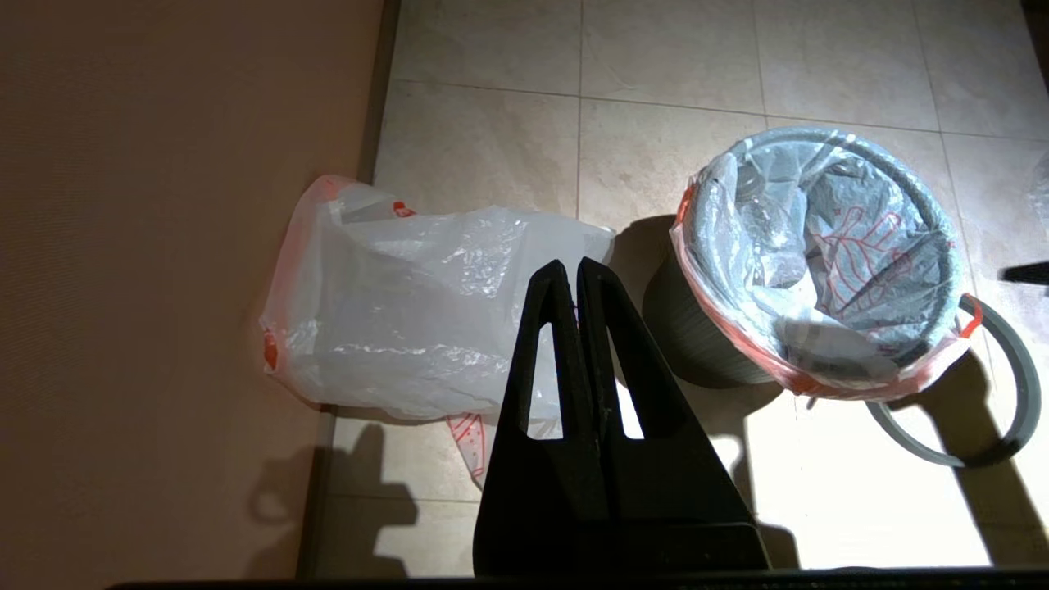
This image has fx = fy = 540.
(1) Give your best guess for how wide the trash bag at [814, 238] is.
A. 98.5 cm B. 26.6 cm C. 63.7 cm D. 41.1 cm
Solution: B.
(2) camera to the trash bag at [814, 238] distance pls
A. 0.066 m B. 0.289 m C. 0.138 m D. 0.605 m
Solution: D.
